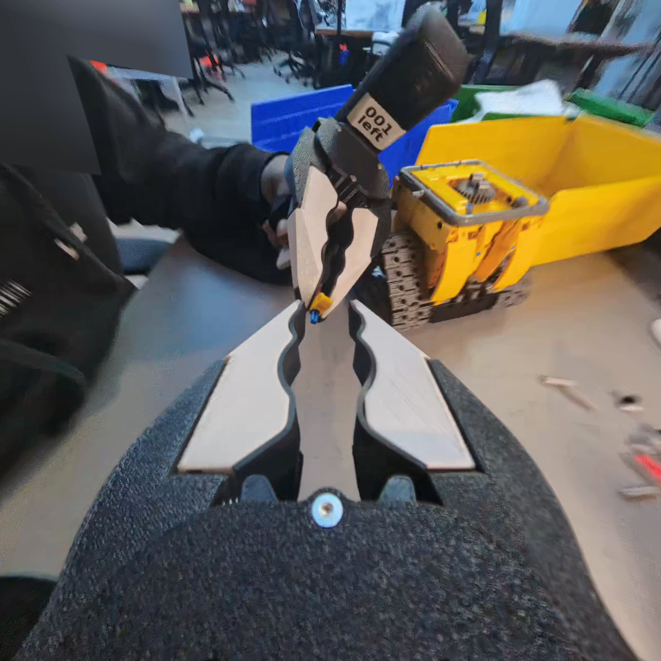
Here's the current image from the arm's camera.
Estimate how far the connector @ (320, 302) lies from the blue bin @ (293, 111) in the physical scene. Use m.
0.481 m
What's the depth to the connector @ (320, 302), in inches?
6.3 in
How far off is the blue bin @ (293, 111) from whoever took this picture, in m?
0.475 m
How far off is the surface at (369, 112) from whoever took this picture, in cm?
20.2 cm
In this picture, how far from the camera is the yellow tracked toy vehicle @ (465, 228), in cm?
19.8 cm
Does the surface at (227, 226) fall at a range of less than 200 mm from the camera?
no
